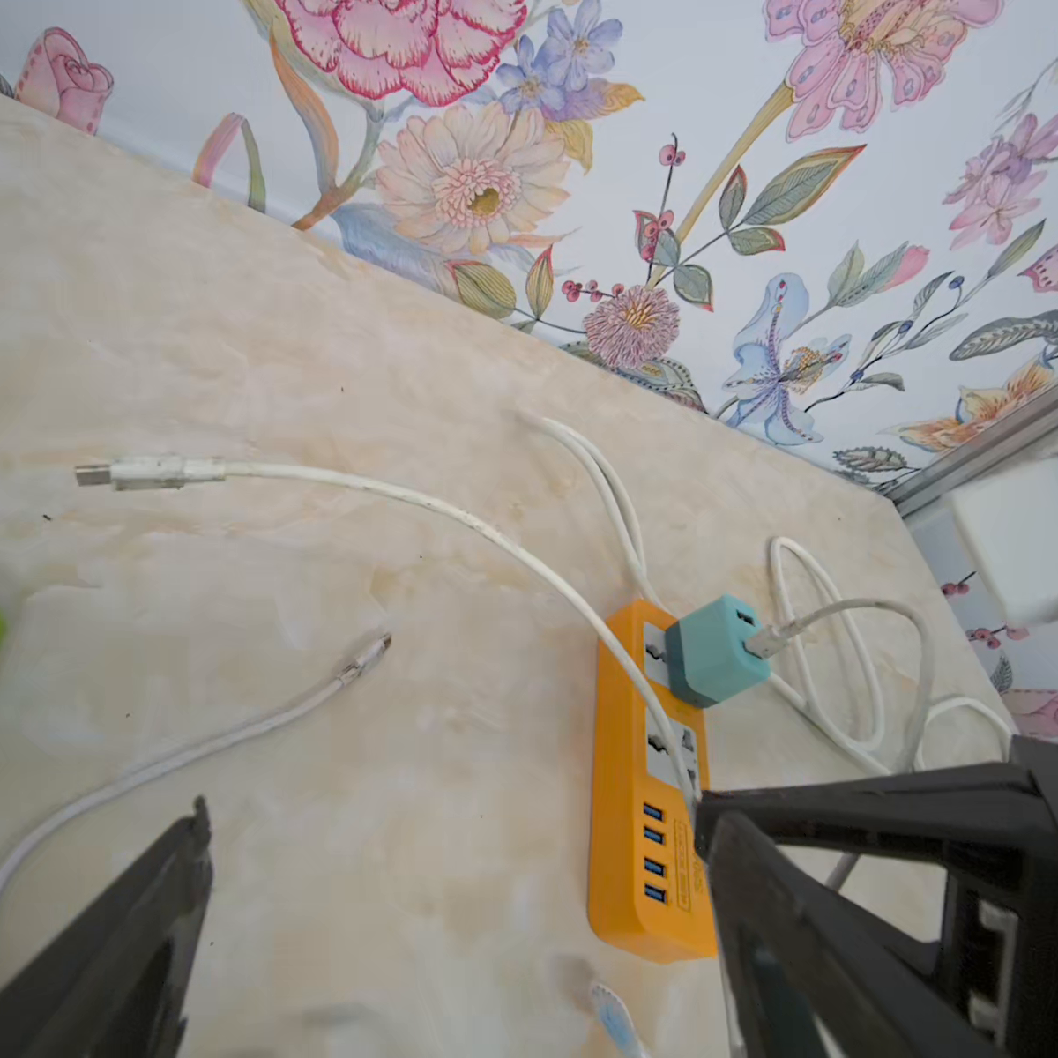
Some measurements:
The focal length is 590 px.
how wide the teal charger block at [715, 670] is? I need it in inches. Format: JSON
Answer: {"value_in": 2.0}
